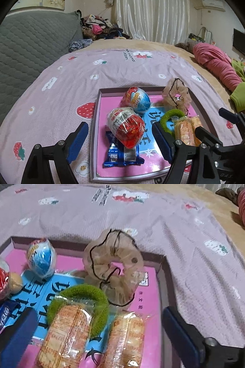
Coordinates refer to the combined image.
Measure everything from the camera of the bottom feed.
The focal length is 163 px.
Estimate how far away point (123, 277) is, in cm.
21.7
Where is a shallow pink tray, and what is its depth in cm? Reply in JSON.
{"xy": [165, 289], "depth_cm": 23.4}
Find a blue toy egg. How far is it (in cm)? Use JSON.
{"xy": [42, 257], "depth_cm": 22.7}
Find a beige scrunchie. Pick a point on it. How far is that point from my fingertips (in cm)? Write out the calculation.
Where the fingertips would meet: at (102, 307), depth: about 12.9 cm
Beige scrunchie: at (113, 263), depth: about 22.9 cm
Forward = object depth - fingertip depth = 22.9 - 12.9 = 10.0 cm
Right of the fingertips: about 1.6 cm
Down from the fingertips: about -3.6 cm
Straight-line distance = sqrt(forward^2 + right^2 + down^2) = sqrt(10.0^2 + 1.6^2 + (-3.6)^2) = 10.7 cm
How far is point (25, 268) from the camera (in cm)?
27.2
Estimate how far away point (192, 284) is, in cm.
25.1
